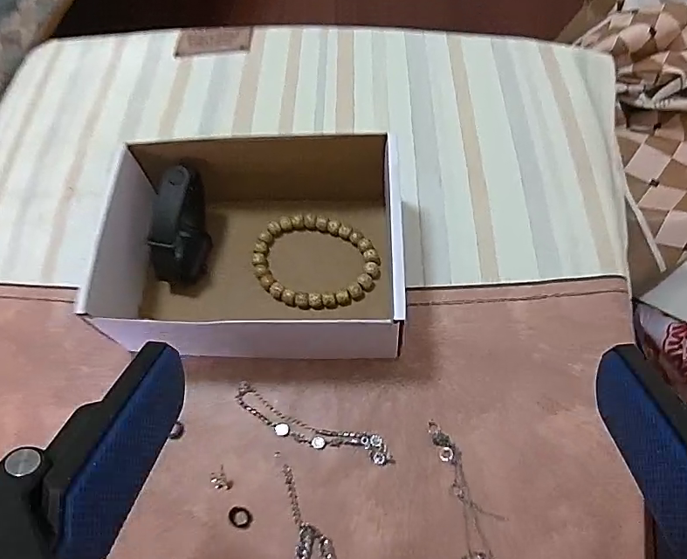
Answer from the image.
**Question:** Work out how far the white cardboard box at <237, 335> is from the camera's viewpoint. Report lengths in millimetres. Just the number.
**Answer:** 288

**Question:** The point at <414, 424> is how far from the camera in millimetres? Just the number.
**Answer:** 310

**Question:** How far away from the viewer does the point at <577, 468> sit in millimetres? Just the number.
**Answer:** 289

**Question:** camera-to-striped cloth at <479, 94> minus camera-to-pink mat at <479, 364> in millimetres? Just the number.
**Answer:** 87

**Question:** So is the black smartwatch at <179, 235> further from the camera than 600 mm, would you say?
**Answer:** no

**Question:** Which of the point at <585, 74> and the point at <580, 403> is the camera farther from?
**Answer:** point at <585, 74>

**Question:** Depth reading at the point at <561, 136> in millimetres? Just the number.
**Answer:** 387

